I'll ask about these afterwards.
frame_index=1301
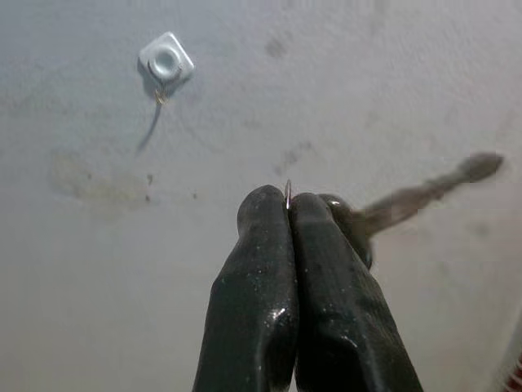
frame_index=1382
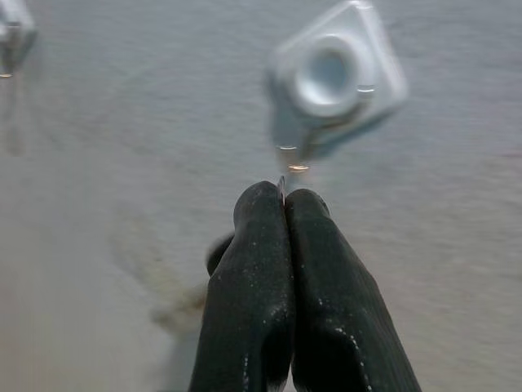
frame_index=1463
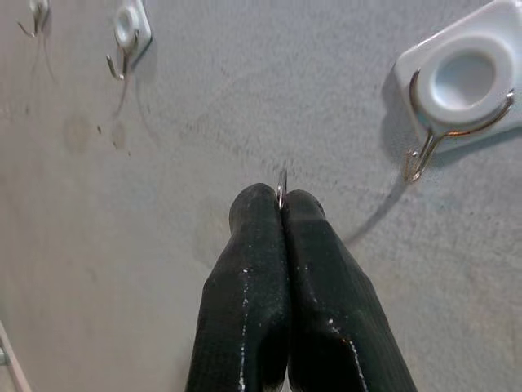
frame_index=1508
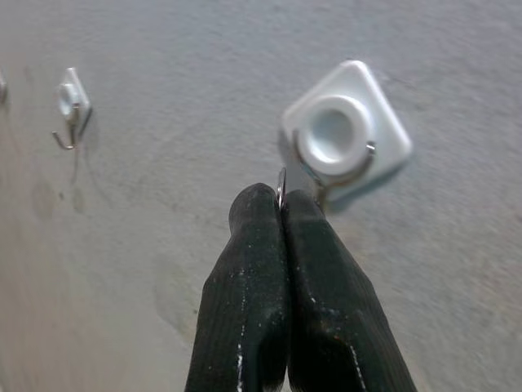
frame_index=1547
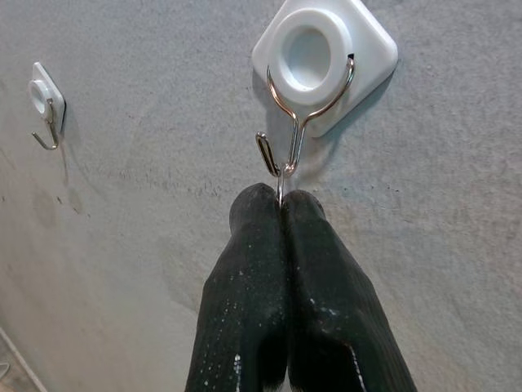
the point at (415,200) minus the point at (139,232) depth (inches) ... -5
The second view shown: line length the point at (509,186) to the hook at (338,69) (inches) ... 3
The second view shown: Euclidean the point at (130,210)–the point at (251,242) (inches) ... 6
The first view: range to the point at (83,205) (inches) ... 15
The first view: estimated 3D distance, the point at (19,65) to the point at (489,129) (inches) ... 19
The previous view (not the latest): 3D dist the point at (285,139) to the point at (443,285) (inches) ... 3
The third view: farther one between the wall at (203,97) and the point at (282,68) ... wall at (203,97)
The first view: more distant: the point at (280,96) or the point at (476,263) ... point at (476,263)
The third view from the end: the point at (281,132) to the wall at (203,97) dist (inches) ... 3
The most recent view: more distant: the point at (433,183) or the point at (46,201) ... point at (46,201)
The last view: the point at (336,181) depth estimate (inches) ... 5
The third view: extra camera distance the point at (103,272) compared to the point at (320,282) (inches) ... 12
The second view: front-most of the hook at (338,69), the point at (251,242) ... point at (251,242)
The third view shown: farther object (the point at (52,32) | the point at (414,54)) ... point at (52,32)
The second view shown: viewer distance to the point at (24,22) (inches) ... 8
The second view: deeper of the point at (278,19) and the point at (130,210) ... point at (130,210)
